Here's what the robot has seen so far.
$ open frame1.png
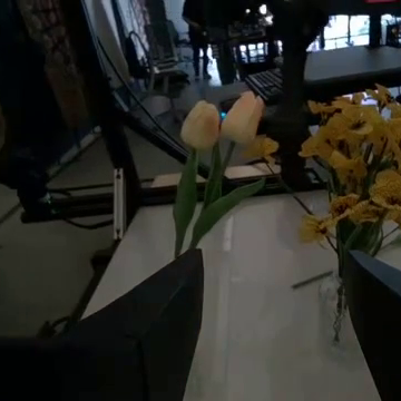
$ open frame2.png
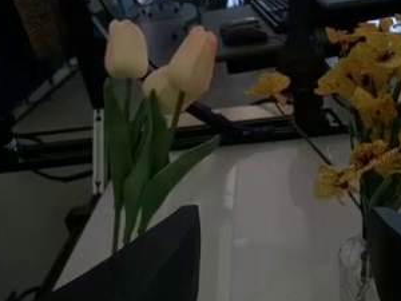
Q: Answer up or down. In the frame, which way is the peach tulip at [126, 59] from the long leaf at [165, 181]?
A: up
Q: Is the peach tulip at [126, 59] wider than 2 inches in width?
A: no
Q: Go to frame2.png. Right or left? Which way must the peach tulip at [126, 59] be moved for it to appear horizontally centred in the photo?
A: right
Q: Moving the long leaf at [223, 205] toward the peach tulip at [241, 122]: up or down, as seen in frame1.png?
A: up
